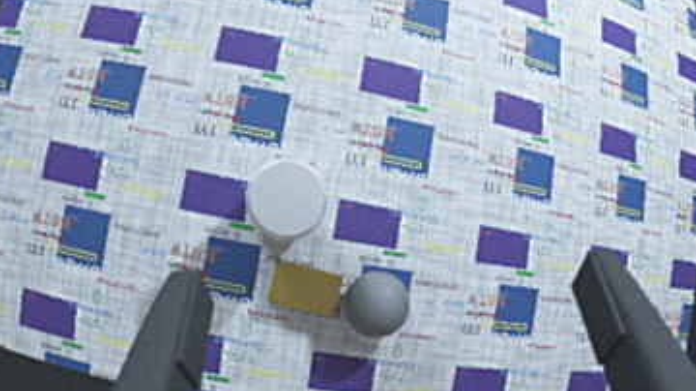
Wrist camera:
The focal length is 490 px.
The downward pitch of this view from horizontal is 79 deg.
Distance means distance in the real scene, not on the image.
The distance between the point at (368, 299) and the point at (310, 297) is 6.4 cm.
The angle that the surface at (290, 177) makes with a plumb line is 90 deg.
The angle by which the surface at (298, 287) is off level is 0 deg.
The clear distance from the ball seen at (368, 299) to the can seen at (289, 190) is 6.9 cm.
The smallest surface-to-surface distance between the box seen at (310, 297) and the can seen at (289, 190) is 2.0 cm.
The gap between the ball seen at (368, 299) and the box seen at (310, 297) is 0.6 cm.
